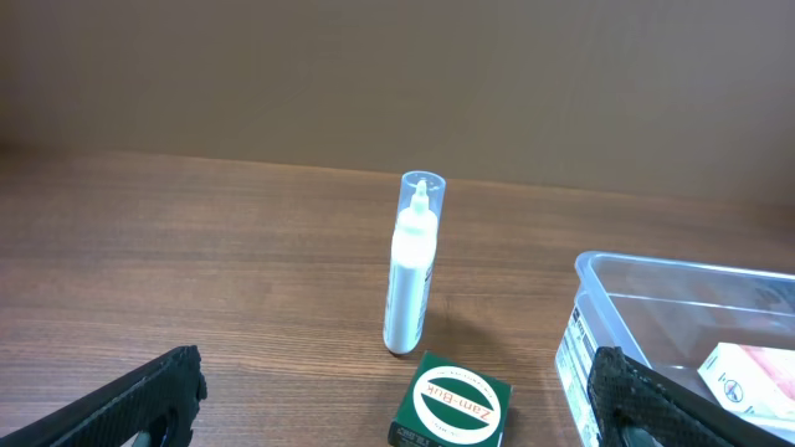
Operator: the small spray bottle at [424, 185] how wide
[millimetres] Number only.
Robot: 28
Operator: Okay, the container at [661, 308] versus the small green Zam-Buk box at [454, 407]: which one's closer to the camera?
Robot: small green Zam-Buk box
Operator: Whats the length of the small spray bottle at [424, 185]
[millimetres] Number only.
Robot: 142
